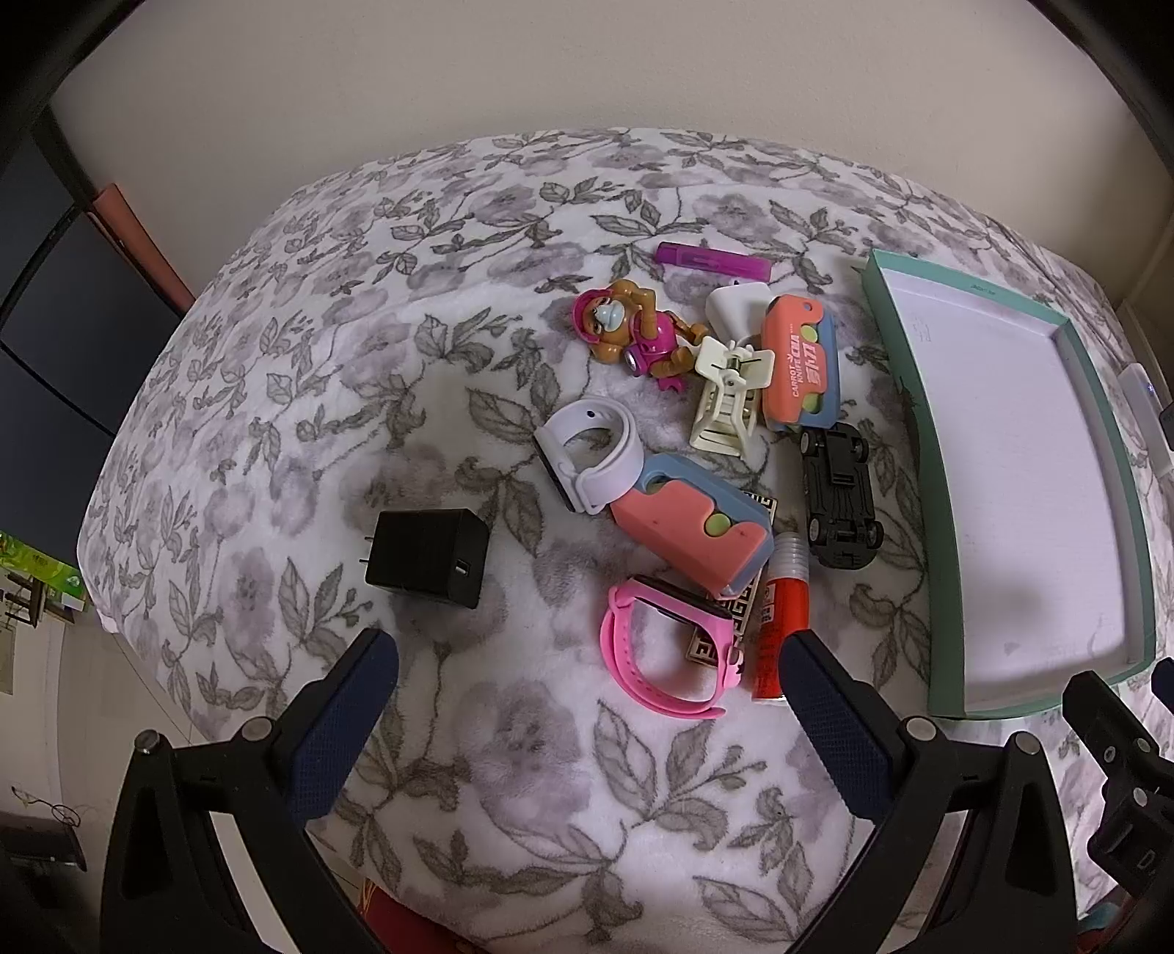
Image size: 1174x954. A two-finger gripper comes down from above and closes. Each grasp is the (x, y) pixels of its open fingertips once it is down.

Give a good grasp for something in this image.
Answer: [[420, 622], [445, 503]]

